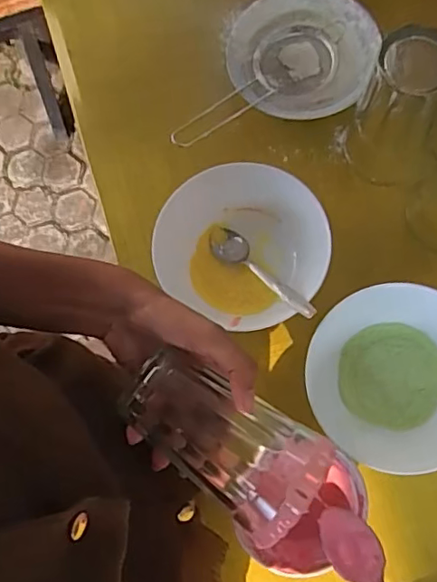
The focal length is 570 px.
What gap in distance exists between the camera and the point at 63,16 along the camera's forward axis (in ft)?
2.021

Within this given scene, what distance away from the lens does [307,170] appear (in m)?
0.550

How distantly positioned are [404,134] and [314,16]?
0.154 metres

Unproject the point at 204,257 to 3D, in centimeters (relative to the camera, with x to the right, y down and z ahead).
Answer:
(-1.2, -2.9, 52.2)

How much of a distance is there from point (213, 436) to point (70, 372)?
0.372 feet

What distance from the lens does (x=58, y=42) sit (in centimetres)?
60.2

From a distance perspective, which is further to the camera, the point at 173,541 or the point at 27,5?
the point at 27,5

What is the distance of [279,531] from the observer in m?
0.327

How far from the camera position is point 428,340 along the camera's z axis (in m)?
0.474

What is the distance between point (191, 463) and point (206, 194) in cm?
25.4

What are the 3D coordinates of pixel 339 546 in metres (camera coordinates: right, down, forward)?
(0.069, 0.145, 0.311)

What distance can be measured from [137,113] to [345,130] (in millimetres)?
206

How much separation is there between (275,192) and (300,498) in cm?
26.9

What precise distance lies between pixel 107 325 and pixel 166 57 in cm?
33.7

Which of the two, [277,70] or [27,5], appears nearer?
[277,70]

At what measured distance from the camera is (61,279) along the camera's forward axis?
0.373 m

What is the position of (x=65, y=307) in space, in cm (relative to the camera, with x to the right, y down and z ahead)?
(-9.8, 1.2, 37.9)

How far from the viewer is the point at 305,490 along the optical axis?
1.058 ft

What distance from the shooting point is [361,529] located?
12.22 inches

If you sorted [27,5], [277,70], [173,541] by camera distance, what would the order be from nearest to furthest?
[173,541] → [277,70] → [27,5]

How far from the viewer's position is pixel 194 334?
35.1 cm

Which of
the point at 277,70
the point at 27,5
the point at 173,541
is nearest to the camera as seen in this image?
the point at 173,541
